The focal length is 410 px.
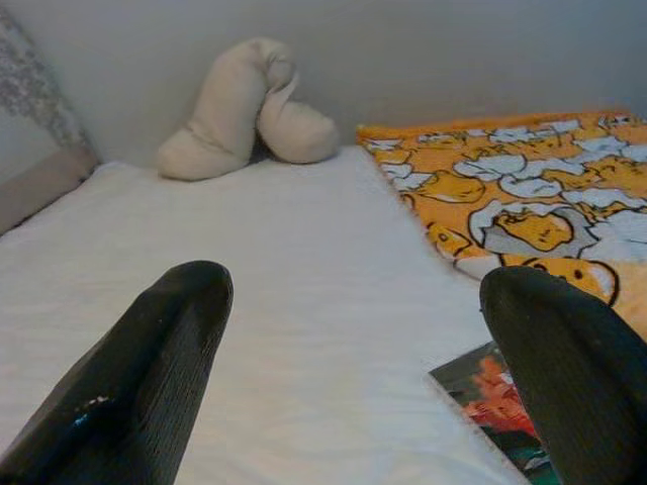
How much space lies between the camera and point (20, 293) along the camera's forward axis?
598 mm

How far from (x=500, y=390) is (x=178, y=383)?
1.175ft

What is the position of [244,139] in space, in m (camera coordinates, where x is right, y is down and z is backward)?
(-0.217, -0.258, -1.032)

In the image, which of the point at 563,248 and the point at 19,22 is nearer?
the point at 563,248

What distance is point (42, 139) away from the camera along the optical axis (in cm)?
98.3

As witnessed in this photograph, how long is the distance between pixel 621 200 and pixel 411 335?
48.8cm

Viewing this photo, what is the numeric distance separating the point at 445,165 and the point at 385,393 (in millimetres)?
636

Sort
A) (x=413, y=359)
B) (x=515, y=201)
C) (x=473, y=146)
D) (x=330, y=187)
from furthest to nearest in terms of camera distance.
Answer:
(x=473, y=146)
(x=330, y=187)
(x=515, y=201)
(x=413, y=359)

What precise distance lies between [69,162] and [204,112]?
1.350 feet

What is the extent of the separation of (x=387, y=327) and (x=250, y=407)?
0.172 meters

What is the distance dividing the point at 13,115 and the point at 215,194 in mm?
496

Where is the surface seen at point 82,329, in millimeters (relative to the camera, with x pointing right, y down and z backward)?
(-313, 113, -508)

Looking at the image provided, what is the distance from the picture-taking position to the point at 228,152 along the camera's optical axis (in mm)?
1018

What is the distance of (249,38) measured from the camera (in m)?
1.046

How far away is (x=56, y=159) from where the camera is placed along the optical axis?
1020 millimetres

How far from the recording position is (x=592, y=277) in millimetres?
456

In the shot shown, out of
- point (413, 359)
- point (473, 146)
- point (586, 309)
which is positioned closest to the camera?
point (586, 309)

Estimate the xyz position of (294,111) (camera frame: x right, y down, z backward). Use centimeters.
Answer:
(-8.6, -32.2, -100.6)

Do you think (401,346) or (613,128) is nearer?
(401,346)

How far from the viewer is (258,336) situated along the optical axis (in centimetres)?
46.6

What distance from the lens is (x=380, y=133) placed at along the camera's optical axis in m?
1.132

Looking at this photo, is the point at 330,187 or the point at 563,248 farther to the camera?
the point at 330,187

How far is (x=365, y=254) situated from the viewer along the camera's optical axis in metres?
0.610
